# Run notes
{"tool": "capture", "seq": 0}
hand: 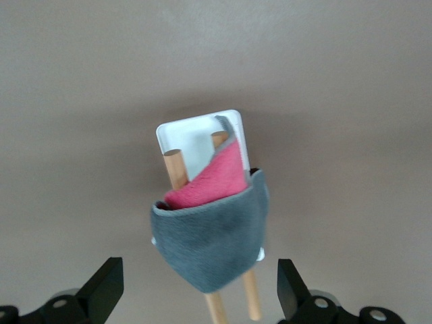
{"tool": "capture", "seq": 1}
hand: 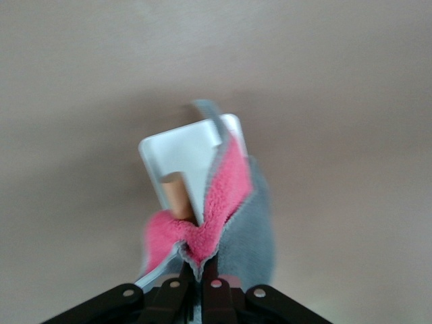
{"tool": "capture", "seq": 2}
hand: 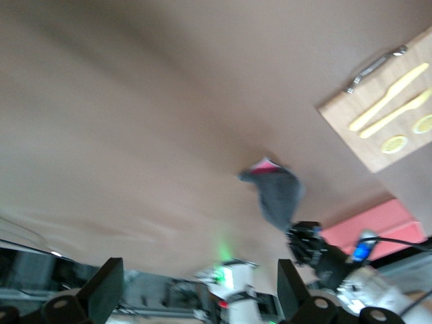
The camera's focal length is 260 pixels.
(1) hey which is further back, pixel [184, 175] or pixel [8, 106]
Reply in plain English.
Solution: Comparing how far pixel [184, 175] and pixel [8, 106] are from the camera, the farther is pixel [184, 175].
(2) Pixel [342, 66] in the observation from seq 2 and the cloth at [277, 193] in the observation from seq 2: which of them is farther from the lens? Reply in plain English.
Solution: Between pixel [342, 66] in the observation from seq 2 and the cloth at [277, 193] in the observation from seq 2, the greater distance from the camera belongs to the cloth at [277, 193] in the observation from seq 2.
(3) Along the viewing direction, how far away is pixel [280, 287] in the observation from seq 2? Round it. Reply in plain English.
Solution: Along the camera's viewing axis, pixel [280, 287] in the observation from seq 2 is 14 cm out.
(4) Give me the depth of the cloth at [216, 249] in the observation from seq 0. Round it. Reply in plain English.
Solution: The cloth at [216, 249] in the observation from seq 0 sits 23 cm from the camera.
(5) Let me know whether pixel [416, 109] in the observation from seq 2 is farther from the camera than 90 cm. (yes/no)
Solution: No
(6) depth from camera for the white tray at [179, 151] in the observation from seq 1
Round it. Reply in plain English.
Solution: The range from the camera to the white tray at [179, 151] in the observation from seq 1 is 28 cm.
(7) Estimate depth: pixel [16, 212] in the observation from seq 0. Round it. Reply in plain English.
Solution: In camera coordinates, pixel [16, 212] in the observation from seq 0 has a depth of 36 cm.
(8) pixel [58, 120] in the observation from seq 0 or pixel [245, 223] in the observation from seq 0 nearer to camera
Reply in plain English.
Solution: Of pixel [58, 120] in the observation from seq 0 and pixel [245, 223] in the observation from seq 0, the one in front from the camera's view is pixel [245, 223] in the observation from seq 0.
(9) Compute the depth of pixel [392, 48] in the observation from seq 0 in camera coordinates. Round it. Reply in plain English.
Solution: The distance between the lens and pixel [392, 48] in the observation from seq 0 is 30 cm.
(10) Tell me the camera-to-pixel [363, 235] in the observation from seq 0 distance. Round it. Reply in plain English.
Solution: The distance between the lens and pixel [363, 235] in the observation from seq 0 is 41 cm.
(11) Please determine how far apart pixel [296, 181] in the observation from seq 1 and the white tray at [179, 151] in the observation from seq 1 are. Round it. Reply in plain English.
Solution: Straight-line distance, pixel [296, 181] in the observation from seq 1 to the white tray at [179, 151] in the observation from seq 1: 15 cm.
